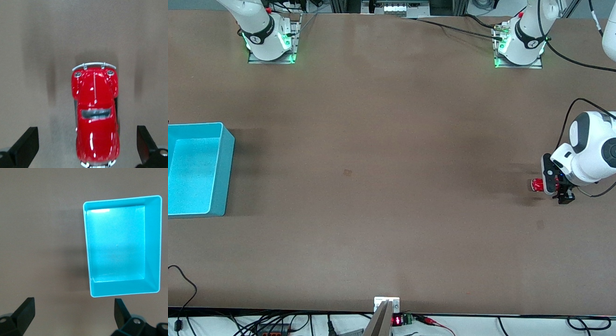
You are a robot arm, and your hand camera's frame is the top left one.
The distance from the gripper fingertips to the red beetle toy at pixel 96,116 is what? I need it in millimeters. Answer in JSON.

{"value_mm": 27}

